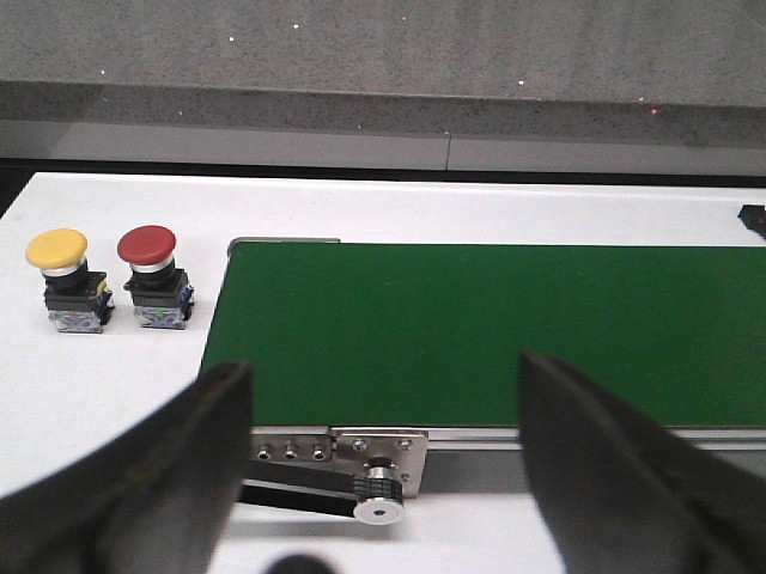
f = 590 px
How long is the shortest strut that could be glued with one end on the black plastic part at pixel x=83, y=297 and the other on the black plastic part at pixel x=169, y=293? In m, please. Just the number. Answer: 0.019
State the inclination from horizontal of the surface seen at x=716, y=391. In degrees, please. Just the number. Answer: 1
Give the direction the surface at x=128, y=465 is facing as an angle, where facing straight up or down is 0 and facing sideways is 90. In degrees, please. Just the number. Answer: 33
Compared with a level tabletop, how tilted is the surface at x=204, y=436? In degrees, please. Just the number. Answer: 81
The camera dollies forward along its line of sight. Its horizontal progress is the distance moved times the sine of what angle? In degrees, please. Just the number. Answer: 45
